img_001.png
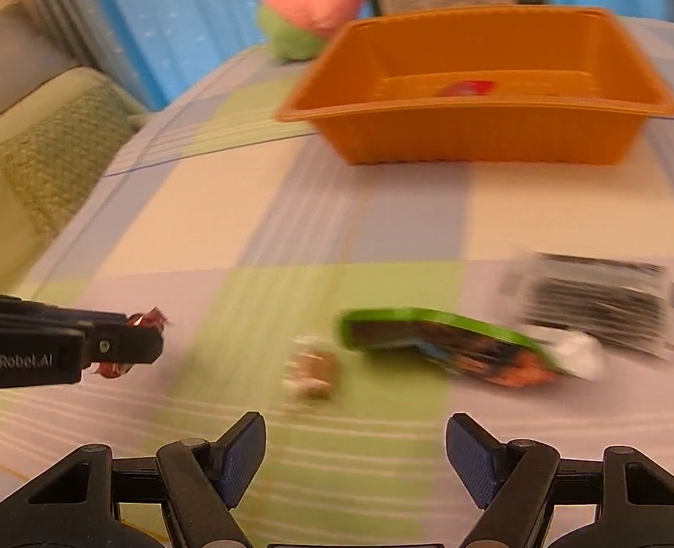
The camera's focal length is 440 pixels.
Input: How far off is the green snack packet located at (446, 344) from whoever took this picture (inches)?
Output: roughly 7.1 inches
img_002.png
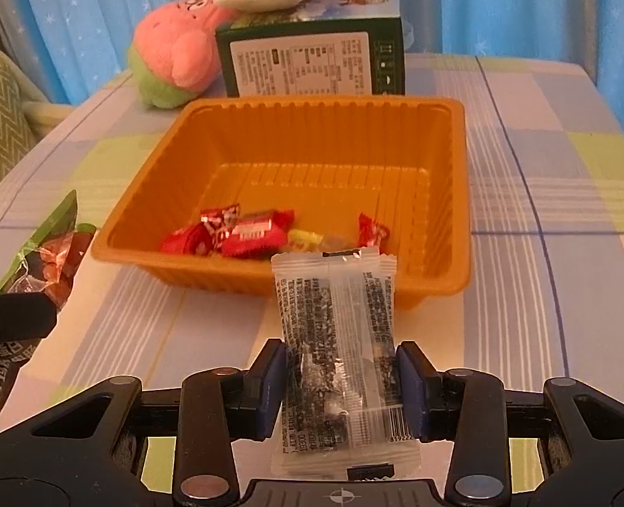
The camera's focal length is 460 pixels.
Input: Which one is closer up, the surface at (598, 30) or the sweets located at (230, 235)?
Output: the sweets located at (230, 235)
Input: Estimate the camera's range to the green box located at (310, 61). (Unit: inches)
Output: roughly 18.6 inches
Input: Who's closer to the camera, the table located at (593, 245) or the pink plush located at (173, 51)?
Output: the table
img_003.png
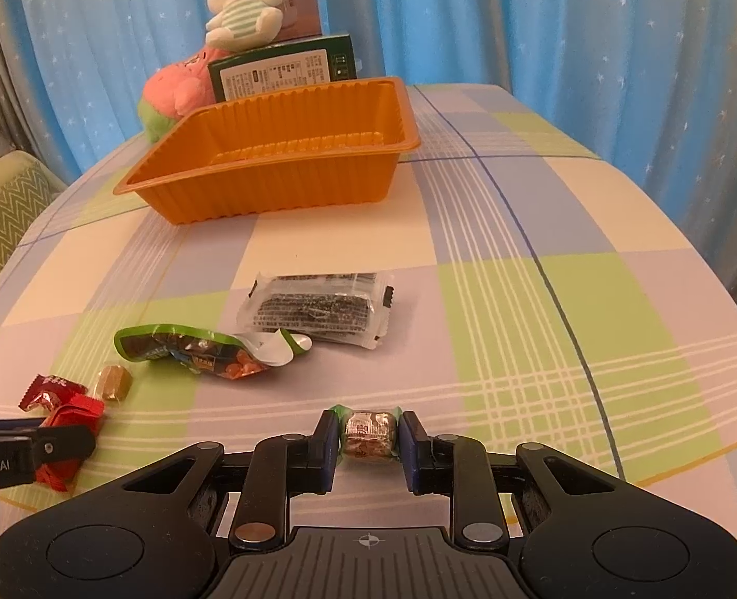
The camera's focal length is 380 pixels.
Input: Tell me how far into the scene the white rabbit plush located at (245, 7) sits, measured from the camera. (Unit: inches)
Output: roughly 16.4 inches
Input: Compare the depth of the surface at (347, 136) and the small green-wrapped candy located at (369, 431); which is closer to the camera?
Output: the small green-wrapped candy located at (369, 431)
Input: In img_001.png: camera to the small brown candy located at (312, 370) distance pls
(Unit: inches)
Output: roughly 8.1 inches
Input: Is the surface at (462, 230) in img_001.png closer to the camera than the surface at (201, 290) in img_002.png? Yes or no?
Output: yes
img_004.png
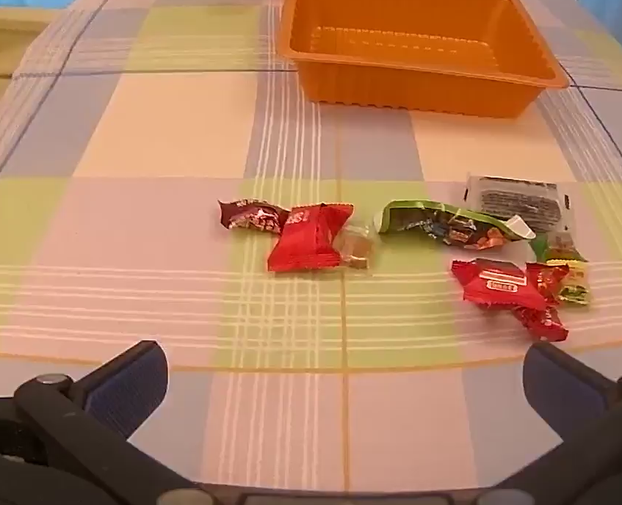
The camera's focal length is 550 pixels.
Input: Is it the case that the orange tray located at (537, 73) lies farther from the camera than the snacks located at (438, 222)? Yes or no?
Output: yes
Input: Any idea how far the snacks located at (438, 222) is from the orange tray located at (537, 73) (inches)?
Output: roughly 9.4 inches
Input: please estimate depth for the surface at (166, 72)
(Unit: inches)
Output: roughly 21.3 inches
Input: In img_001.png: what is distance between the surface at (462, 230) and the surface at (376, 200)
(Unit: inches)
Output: roughly 2.7 inches
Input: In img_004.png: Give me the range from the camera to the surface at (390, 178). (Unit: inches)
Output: roughly 17.4 inches
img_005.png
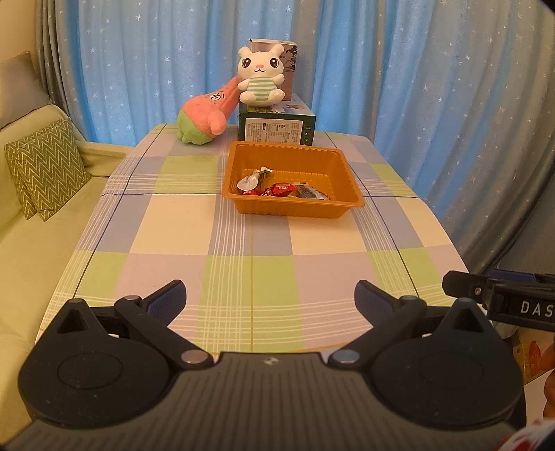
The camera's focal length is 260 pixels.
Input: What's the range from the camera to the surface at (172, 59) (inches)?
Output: roughly 33.5 inches
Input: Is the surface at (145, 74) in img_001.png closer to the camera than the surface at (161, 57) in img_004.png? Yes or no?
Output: no
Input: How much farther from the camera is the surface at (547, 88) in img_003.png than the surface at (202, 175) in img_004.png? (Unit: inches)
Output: 10.7 inches
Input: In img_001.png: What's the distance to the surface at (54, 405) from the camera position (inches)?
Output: roughly 9.9 inches
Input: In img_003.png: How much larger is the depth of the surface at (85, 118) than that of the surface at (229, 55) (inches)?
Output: roughly 20.3 inches
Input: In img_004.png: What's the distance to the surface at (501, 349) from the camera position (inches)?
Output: roughly 13.0 inches
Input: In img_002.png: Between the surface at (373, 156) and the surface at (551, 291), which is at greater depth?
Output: the surface at (373, 156)
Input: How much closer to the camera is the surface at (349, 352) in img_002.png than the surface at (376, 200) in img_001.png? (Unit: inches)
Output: 6.6 inches
